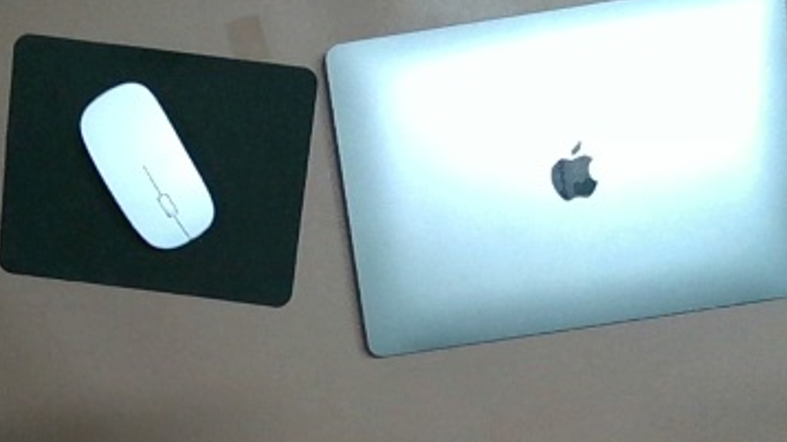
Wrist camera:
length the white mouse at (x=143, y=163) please That's around 11.3 centimetres.
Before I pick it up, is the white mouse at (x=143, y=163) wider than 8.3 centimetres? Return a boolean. False
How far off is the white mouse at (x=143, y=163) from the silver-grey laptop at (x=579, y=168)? ~29.1 centimetres
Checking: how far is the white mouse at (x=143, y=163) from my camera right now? Around 56.4 centimetres.
